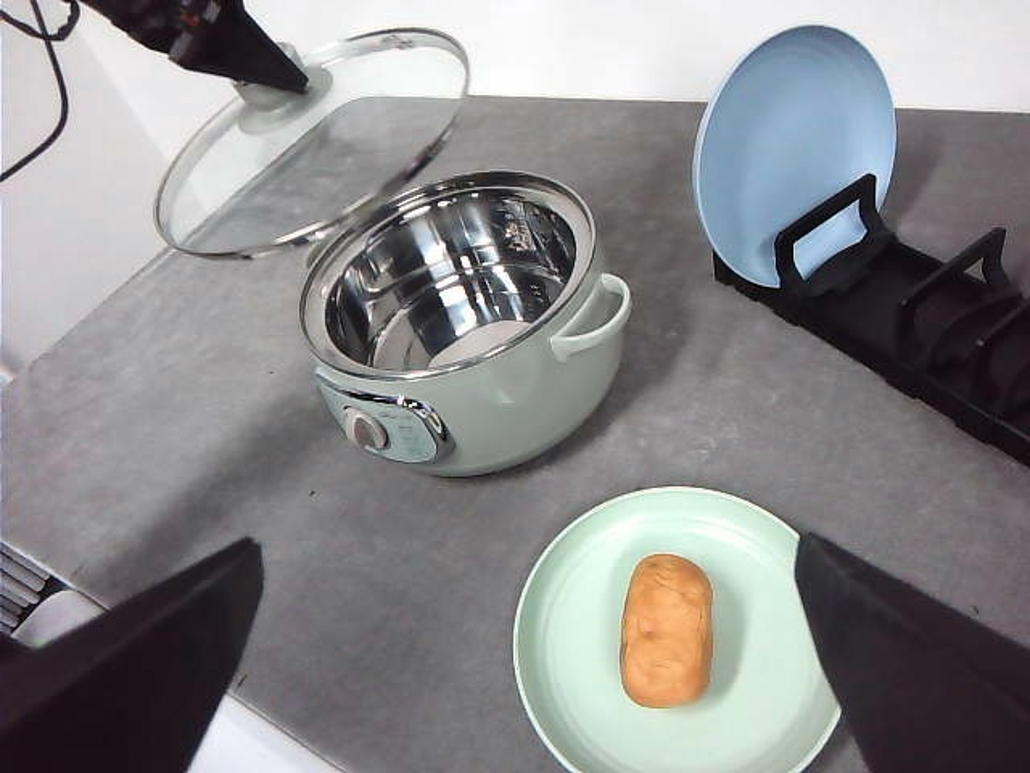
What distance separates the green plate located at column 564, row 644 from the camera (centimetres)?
46.8

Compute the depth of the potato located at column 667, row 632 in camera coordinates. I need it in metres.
0.410

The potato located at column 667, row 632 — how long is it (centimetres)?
8.8

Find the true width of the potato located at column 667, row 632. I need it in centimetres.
5.1

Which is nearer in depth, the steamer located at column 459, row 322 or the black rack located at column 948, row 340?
black rack

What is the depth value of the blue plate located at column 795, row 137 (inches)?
23.7

